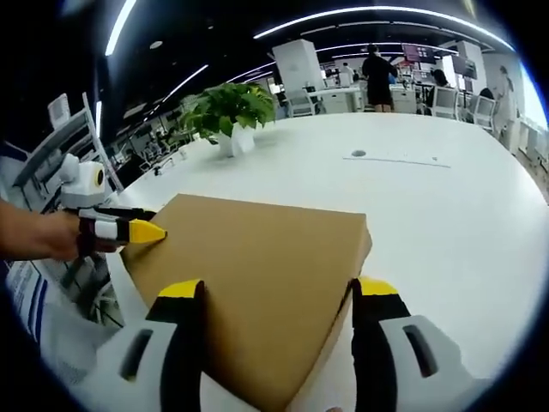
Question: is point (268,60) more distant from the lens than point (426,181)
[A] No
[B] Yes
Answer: [B]

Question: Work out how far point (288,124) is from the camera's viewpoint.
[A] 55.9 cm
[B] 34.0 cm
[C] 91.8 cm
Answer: [C]

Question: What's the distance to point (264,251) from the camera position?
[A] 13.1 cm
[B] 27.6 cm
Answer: [A]

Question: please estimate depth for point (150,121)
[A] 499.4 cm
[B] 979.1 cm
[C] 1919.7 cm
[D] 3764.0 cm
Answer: [A]

